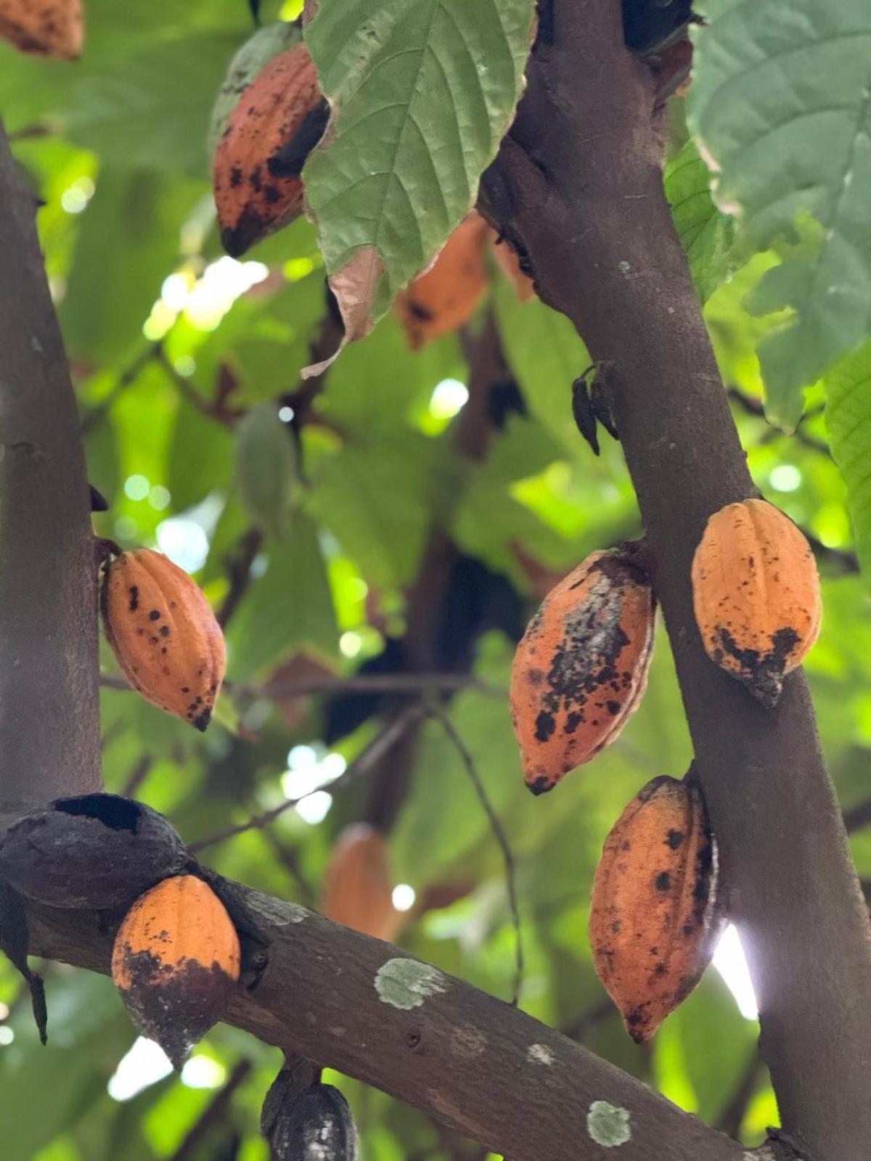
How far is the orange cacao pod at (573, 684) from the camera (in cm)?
84.0
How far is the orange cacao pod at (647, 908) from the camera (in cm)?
81.3
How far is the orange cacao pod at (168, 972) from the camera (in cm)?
74.3
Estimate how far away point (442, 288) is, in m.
1.70
